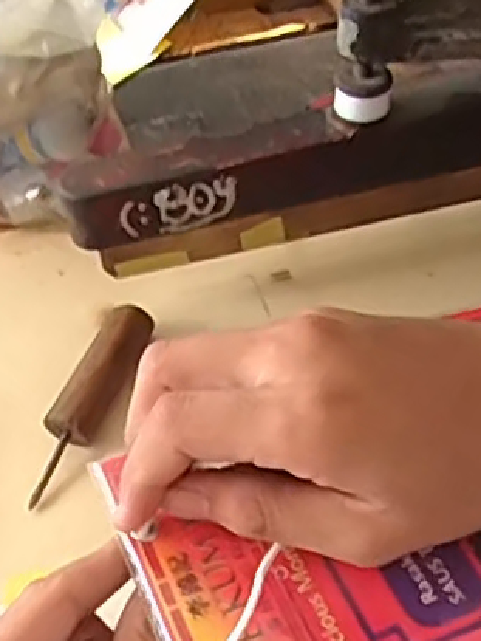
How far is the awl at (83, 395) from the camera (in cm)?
35.9
